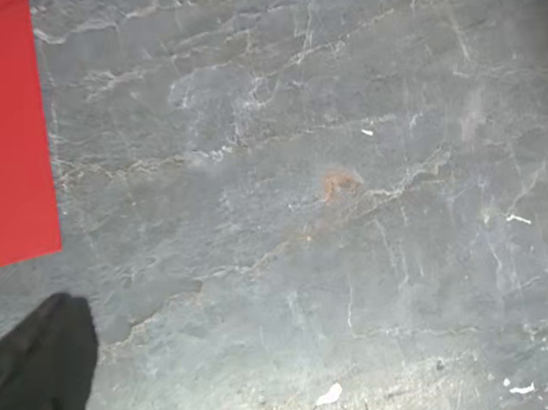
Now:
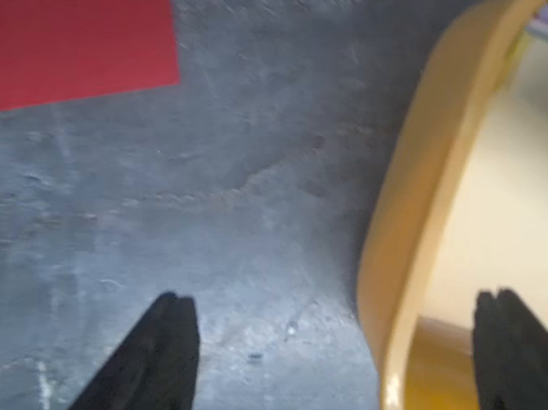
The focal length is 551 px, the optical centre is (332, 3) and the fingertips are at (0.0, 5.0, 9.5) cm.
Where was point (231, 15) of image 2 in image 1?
[110, 179]
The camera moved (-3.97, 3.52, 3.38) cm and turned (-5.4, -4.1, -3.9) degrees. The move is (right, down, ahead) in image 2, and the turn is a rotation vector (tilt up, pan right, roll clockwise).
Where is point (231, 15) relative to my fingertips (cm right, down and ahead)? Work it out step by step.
Match in image 1: (110, 179)
Lens distortion: small, but non-square pixels can throw off triangulation
Estimated depth ≈ 19.5 cm
Right of the camera = (x - centre x) · depth / focal length = (231 - 332) · 19.5 / 551 = -3.6 cm
Down from the camera = (y - centre y) · depth / focal length = (15 - 3) · 19.5 / 551 = 0.4 cm
Offset = (right, down, depth) - fingertips = (-3.6, 0.4, 19.5) - (0.0, 5.0, 9.5) = (-3.6, -4.6, 10.0) cm
Is that point where the fingertips would close? no
